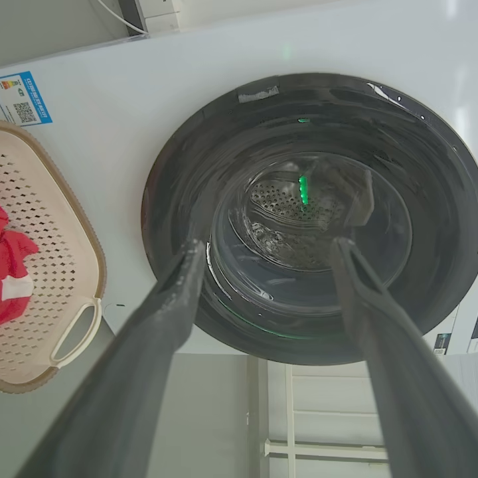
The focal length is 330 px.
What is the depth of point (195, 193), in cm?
47.1
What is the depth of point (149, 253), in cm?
52.3
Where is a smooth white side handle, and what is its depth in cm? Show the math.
Pixel: (59, 362)
Opposite edges: (57, 367), (100, 302)
Size in the image = √((100 − 57)² + (367 − 302)²) = 78 px
Physical size ≈ 11.1 cm
Distance = focal length × physical size / size in the image = 330 × 11.1 / 78 = 47.0 cm
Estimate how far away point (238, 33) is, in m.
0.374
